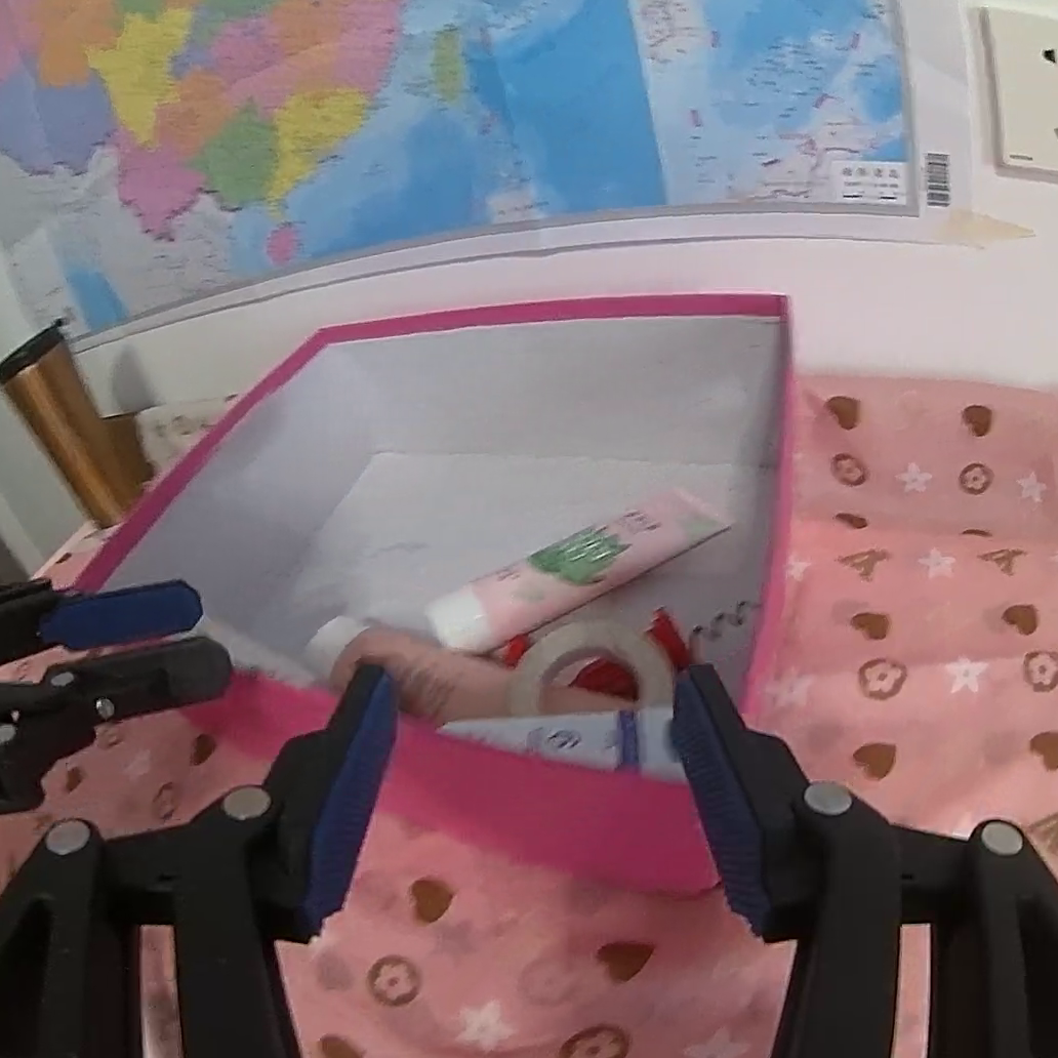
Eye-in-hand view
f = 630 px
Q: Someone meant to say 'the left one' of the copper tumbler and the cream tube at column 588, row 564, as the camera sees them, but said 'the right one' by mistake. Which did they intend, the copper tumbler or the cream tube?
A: the copper tumbler
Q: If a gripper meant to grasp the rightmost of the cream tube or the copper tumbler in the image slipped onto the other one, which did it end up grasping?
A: the copper tumbler
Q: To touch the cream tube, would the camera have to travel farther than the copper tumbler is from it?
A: no
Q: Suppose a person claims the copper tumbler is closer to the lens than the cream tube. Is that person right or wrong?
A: wrong
